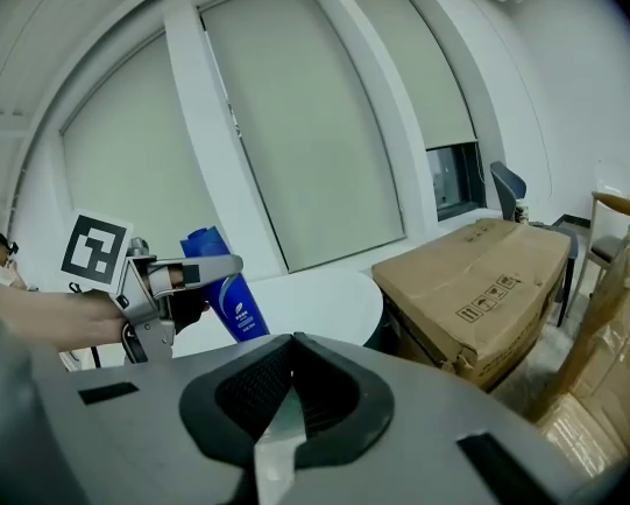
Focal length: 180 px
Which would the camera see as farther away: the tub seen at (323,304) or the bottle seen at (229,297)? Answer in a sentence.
Of the two, the tub seen at (323,304) and the bottle seen at (229,297), the farther is the tub.
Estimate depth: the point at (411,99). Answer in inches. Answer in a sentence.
The point at (411,99) has a depth from the camera of 33 inches.
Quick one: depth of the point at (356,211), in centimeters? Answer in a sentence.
The estimated depth of the point at (356,211) from the camera is 101 centimeters.
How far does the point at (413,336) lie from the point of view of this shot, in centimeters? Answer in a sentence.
The z-distance from the camera to the point at (413,336) is 42 centimeters.
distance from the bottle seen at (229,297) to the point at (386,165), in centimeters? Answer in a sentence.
The Euclidean distance from the bottle seen at (229,297) to the point at (386,165) measures 107 centimeters.
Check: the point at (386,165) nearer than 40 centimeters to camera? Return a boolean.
False
